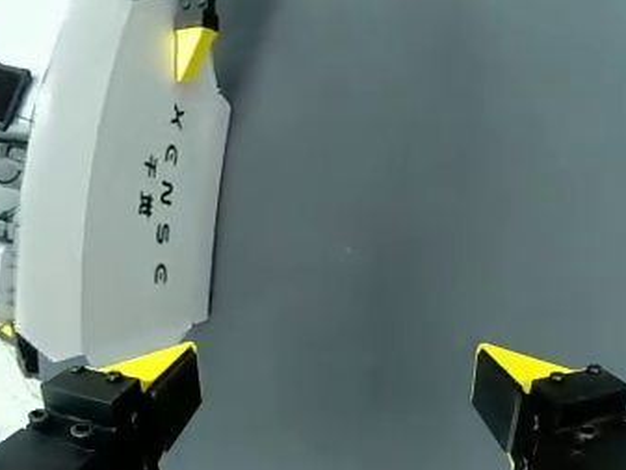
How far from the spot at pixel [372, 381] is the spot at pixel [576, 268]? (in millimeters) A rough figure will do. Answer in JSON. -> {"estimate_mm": 225}
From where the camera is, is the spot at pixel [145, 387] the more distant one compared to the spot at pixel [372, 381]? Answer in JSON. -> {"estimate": false}
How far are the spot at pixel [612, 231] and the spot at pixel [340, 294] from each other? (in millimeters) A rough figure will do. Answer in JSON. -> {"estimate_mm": 287}
